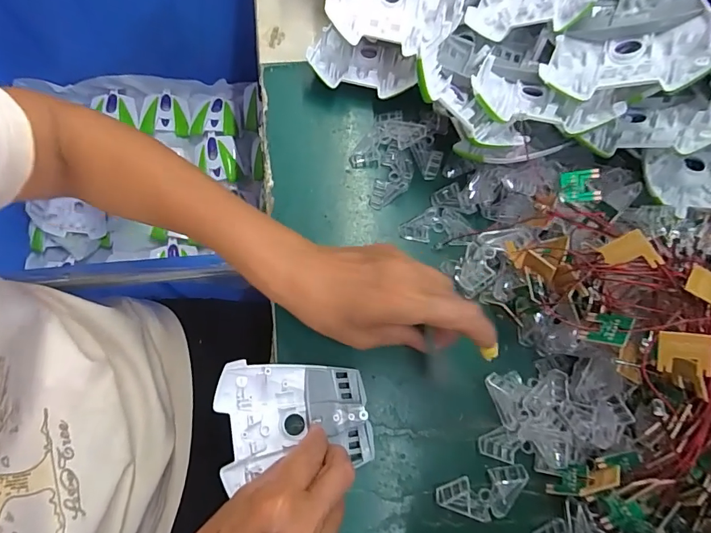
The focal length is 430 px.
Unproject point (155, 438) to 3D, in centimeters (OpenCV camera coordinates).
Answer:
(-18.7, 16.1, 38.1)

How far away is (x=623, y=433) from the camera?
1.036 feet

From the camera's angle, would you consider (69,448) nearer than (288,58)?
Yes

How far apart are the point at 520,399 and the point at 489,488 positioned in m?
0.07

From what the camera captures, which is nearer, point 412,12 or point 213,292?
point 412,12

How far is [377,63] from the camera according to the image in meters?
0.41

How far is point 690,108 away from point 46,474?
56.2cm

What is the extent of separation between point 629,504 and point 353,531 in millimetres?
184

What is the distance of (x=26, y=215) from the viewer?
0.72 meters

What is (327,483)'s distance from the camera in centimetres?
25.7

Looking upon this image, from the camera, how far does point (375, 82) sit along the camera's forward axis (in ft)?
1.29

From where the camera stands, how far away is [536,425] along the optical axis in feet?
1.06

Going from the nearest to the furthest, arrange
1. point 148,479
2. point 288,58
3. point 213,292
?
point 148,479 → point 288,58 → point 213,292

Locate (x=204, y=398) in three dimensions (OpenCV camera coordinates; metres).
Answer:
(-0.164, 0.143, 0.446)

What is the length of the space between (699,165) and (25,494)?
0.56m

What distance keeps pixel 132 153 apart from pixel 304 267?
157mm

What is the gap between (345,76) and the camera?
395 millimetres

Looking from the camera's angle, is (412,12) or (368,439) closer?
(368,439)

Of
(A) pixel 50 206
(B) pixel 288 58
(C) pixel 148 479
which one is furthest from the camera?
(A) pixel 50 206

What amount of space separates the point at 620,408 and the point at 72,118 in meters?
0.44

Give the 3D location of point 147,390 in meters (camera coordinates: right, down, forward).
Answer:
(-0.203, 0.121, 0.396)

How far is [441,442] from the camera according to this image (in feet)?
1.11

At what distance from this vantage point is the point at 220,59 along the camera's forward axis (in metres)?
0.76
